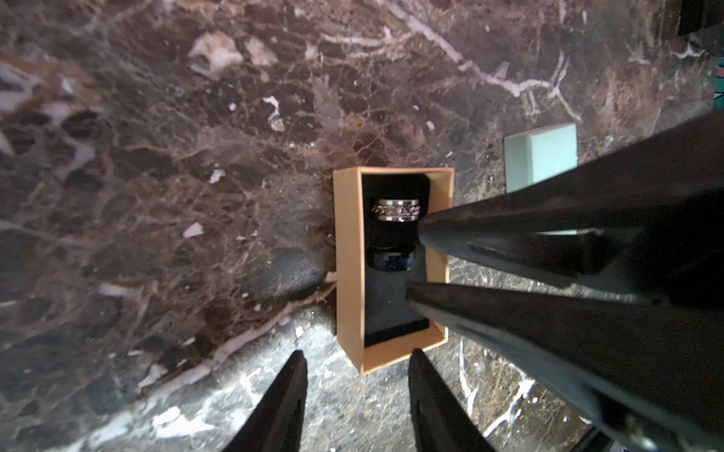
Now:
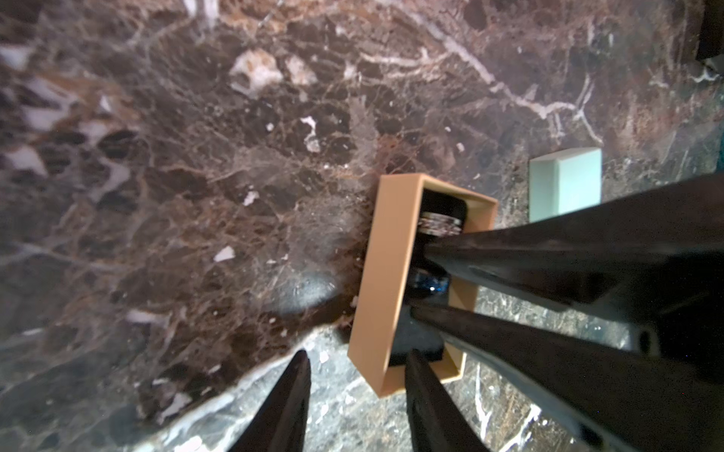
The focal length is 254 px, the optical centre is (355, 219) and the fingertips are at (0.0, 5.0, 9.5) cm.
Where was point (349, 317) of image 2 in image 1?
[323, 292]
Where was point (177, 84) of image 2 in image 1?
[137, 66]
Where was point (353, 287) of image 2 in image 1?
[326, 263]
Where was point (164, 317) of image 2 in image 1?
[136, 291]
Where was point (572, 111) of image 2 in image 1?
[546, 88]
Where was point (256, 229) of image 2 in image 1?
[223, 206]
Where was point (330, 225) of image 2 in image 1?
[298, 202]
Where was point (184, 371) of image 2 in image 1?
[159, 343]
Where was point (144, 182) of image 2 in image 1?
[109, 160]
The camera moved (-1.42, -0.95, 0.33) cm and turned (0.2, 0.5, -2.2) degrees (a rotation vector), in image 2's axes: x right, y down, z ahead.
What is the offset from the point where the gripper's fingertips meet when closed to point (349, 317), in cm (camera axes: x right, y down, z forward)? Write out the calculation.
Same point in image 1: (323, 292)
Lens distortion: small
Without the rotation = (323, 292) rotated by (-0.2, -0.5, 2.2) degrees = (318, 292)
Disparity in x = 318 - 349 = -31 px
Pixels from centre = 318 - 355 = -37 px
Depth = (focal length * move right - pixels from centre * move ahead) / disparity = (254 * (-1.42) - (-37) * 0.33) / (-31) = (-360.68 - (-12.21)) / (-31) = -348.47 / (-31) = 11.2 cm
Right of the camera ~ -0.3 cm
Down from the camera ~ 4.1 cm
From the fingertips = (right, down, depth) - fingertips = (-0.3, 4.1, 11.2) - (0.0, 5.0, 9.5) = (-0.3, -0.9, 1.7) cm
Between the fingers? no
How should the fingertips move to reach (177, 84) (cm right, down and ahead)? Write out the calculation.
Same point in image 1: (137, 66)
Lens distortion: small
Without the rotation = (137, 66) rotated by (-0.2, -0.5, 2.2) degrees = (140, 58)
Disparity in x = 140 - 177 = -37 px
Pixels from centre = 140 - 355 = -215 px
Depth = (focal length * move right - pixels from centre * move ahead) / disparity = (254 * (-1.42) - (-215) * 0.33) / (-37) = (-360.68 - (-70.95)) / (-37) = -289.73 / (-37) = 7.8 cm
Right of the camera ~ -5.5 cm
Down from the camera ~ -3.9 cm
From the fingertips = (right, down, depth) - fingertips = (-5.5, -3.9, 7.8) - (0.0, 5.0, 9.5) = (-5.5, -8.9, -1.7) cm
Between the fingers? no
